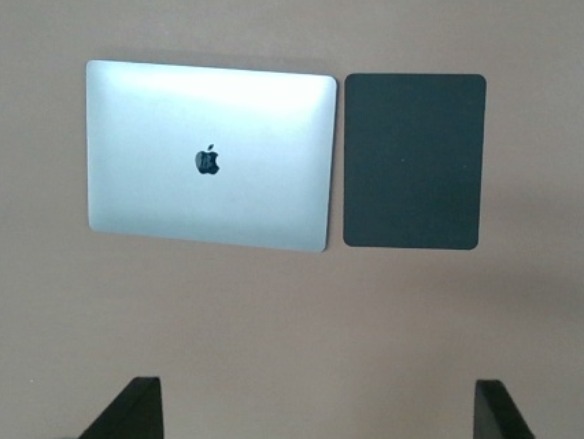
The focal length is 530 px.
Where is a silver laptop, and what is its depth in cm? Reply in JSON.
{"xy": [204, 152], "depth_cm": 64.4}
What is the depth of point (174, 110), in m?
0.638
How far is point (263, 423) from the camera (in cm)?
71.1
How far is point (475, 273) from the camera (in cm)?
65.5
